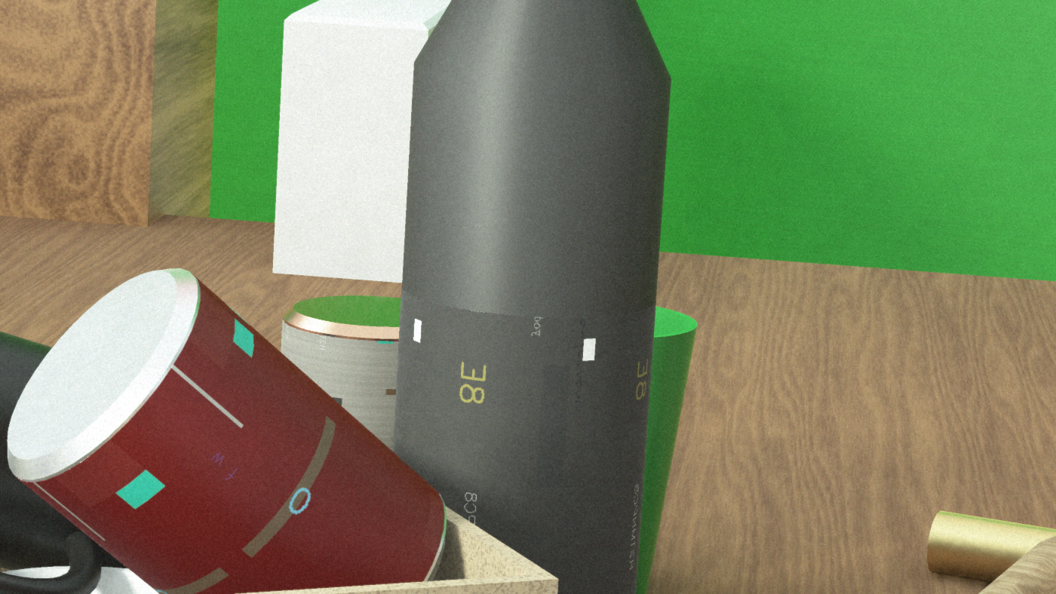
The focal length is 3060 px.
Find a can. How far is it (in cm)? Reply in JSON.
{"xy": [214, 454], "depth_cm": 82.6}
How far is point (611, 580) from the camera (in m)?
1.05
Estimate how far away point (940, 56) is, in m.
3.17
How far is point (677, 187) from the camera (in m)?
3.29
